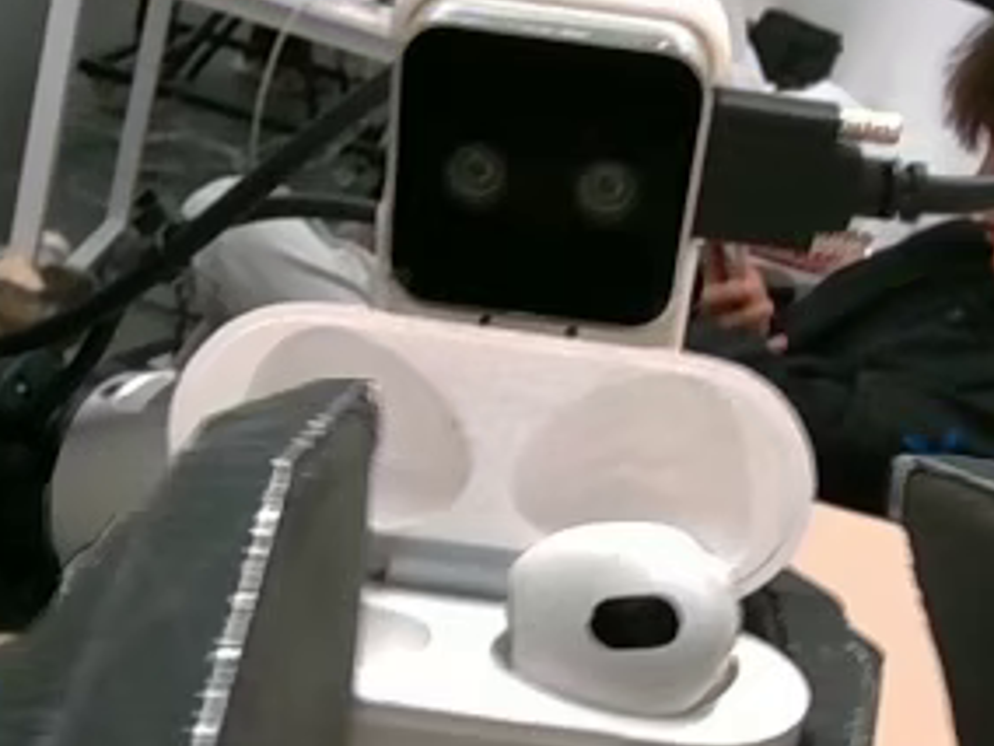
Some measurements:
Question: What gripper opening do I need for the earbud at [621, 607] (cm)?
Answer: 2.0 centimeters.

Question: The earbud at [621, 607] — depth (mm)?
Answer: 116 millimeters.

